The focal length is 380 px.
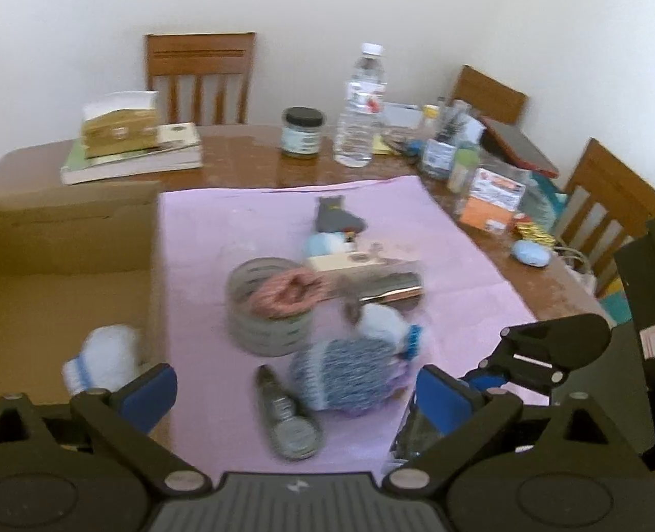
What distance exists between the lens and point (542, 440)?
0.214 ft

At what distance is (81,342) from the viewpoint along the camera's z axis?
297 millimetres

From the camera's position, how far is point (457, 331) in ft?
1.30

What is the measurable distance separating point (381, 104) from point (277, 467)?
57.0cm

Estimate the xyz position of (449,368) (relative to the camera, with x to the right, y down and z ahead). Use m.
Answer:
(0.122, 0.100, 0.357)

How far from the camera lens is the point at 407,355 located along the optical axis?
1.033ft

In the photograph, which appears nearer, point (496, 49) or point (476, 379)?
point (476, 379)

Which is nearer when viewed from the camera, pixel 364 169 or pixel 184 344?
pixel 184 344

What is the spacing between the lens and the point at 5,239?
298 mm

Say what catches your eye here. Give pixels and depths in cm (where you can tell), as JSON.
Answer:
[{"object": "pink cloth", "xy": [455, 261], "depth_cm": 49.7}, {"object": "open brown cardboard box", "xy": [45, 266], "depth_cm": 33.6}, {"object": "blue-grey knitted sock ball", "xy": [345, 373], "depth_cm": 27.1}, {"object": "blue band", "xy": [83, 372]}]

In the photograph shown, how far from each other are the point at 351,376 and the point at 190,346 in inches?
6.09

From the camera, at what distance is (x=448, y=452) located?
0.07 m

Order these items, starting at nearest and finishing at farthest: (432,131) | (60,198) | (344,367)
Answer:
1. (344,367)
2. (60,198)
3. (432,131)

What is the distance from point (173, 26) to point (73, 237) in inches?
44.30

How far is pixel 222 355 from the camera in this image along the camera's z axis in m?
0.33

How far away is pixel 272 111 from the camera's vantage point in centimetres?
140.5

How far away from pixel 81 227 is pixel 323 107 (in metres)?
1.30

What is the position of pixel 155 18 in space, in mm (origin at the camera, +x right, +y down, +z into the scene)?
(-570, -865, 1021)
